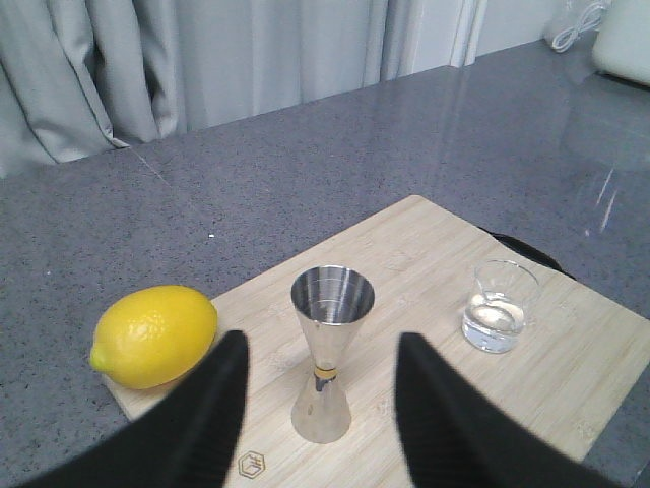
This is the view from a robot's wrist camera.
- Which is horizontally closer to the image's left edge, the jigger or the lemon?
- The lemon
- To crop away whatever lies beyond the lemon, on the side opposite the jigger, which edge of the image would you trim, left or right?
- Left
